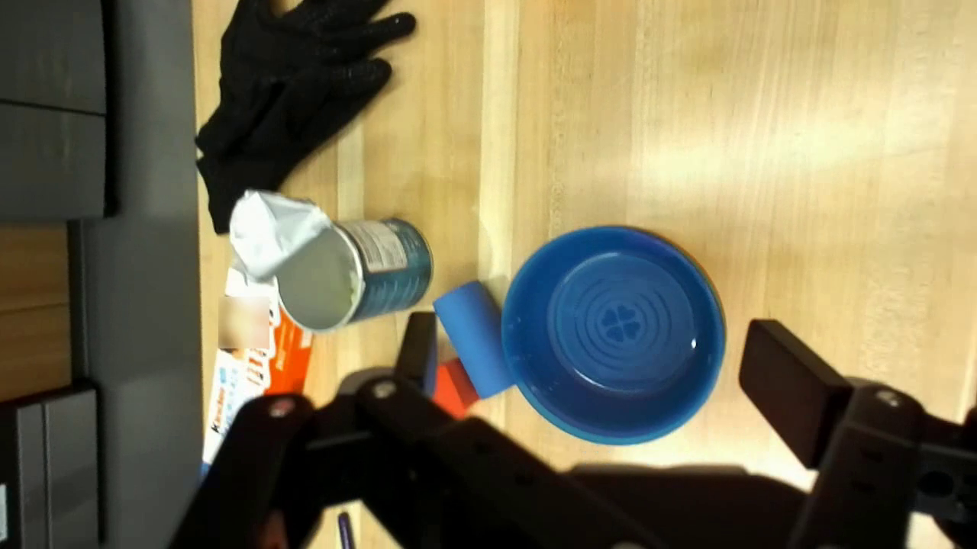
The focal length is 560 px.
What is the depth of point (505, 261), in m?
0.405
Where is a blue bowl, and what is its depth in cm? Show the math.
Position in the image: (612, 311)
Endpoints: (502, 335), (724, 335)
Span in the image = 724 - 502 = 222 px
Physical span: about 12.1 cm
Depth = focal length * physical span / span in the image = 560 * 12.1 / 222 = 30.5 cm
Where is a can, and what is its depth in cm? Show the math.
Position in the image: (354, 277)
Endpoints: (279, 293), (429, 249)
Span in the image = sqrt((429 - 279)^2 + (293 - 249)^2) = 156 px
Physical span: about 11.0 cm
Depth = focal length * physical span / span in the image = 560 * 11.0 / 156 = 39.5 cm
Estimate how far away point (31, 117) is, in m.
2.038
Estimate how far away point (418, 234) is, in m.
0.428
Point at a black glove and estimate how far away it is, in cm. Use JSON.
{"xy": [300, 78], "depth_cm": 41.1}
